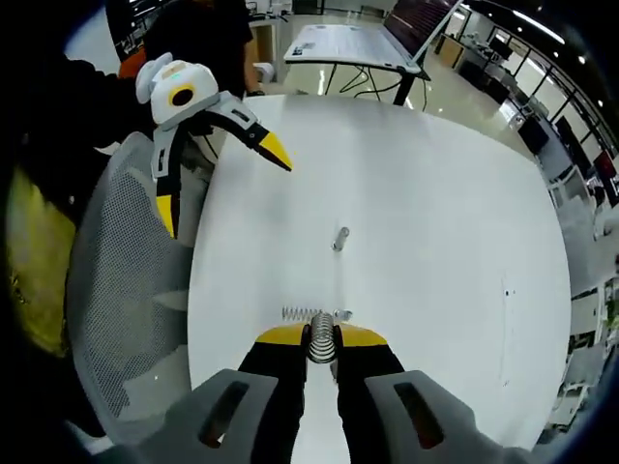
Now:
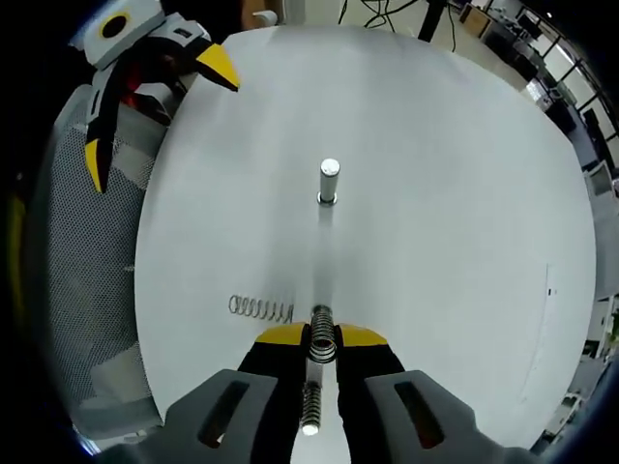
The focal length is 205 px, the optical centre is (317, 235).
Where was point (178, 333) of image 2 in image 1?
[233, 340]
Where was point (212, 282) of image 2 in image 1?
[264, 301]
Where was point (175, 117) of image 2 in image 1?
[214, 176]
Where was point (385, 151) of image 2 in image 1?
[371, 212]
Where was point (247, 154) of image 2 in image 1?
[281, 215]
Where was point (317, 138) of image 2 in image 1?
[328, 205]
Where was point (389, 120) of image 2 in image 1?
[373, 188]
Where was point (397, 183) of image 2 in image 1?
[379, 232]
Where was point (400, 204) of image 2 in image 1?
[381, 246]
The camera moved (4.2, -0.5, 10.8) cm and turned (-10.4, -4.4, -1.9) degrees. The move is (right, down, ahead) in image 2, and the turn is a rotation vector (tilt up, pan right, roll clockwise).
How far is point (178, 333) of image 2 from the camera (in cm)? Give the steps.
In image 1: (233, 340)
Lens distortion: too large to triangulate
Depth ≈ 15.3 cm
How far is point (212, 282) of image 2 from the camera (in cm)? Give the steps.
In image 1: (264, 301)
Lens distortion: too large to triangulate
Depth ≈ 16.2 cm
